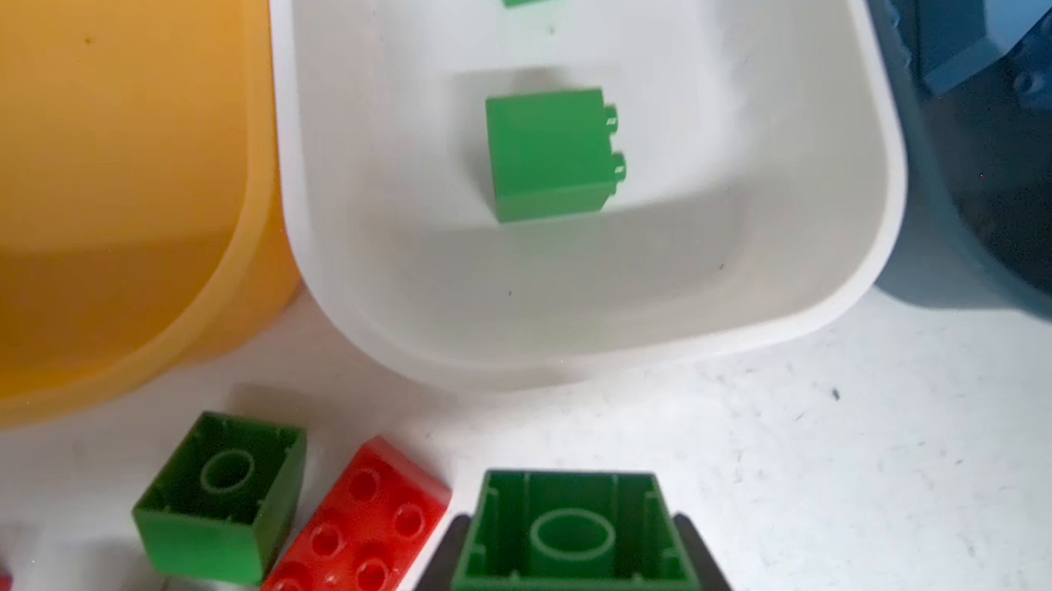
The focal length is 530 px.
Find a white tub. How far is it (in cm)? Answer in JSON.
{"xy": [714, 23], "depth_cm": 21.7}
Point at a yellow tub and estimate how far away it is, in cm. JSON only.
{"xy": [52, 227], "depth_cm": 17.4}
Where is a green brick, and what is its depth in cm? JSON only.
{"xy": [573, 585], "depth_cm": 6.8}
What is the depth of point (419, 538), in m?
0.154
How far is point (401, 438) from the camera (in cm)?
17.7
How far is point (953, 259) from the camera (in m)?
0.147
